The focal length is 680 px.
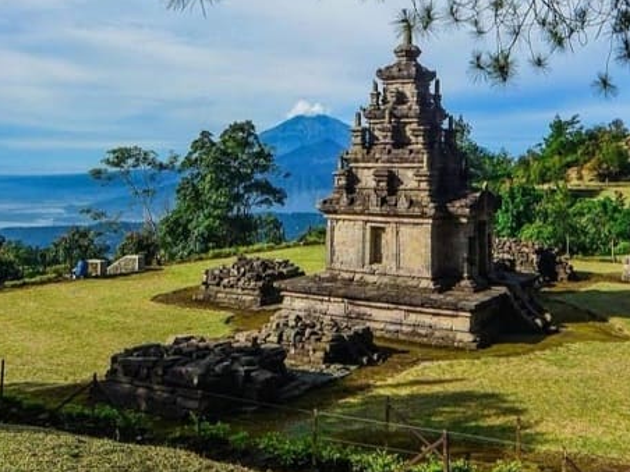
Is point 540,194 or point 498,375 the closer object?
point 498,375

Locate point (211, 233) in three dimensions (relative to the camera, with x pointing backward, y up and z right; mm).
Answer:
(-44019, 154, -6486)

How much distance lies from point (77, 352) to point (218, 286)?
7539 millimetres

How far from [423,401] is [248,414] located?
10.3 feet

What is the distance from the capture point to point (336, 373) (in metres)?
14.4

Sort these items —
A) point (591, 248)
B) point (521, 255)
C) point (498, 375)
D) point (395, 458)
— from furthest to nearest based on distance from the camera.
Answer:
point (591, 248) → point (521, 255) → point (498, 375) → point (395, 458)

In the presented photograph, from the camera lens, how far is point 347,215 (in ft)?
65.4

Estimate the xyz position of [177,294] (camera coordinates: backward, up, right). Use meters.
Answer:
(-25.14, -2.13, -4.89)

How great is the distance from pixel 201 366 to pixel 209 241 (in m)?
32.4

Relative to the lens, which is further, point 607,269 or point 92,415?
point 607,269

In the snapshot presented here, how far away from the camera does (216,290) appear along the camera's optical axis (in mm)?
23722

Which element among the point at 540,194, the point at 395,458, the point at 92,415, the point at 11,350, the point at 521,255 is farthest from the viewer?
the point at 540,194

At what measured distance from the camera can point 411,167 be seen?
1894cm

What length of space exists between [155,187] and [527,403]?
49.0m

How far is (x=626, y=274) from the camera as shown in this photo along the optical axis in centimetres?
2629

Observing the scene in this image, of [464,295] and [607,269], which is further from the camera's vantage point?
[607,269]

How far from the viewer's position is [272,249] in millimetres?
38755

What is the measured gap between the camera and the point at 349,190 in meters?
20.1

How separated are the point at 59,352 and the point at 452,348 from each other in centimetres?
944

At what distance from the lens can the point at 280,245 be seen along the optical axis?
40099 mm

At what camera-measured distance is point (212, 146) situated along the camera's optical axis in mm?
47075

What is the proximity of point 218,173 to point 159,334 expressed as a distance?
28.4m

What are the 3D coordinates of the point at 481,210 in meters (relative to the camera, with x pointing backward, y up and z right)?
(-19.07, 0.73, 4.79)
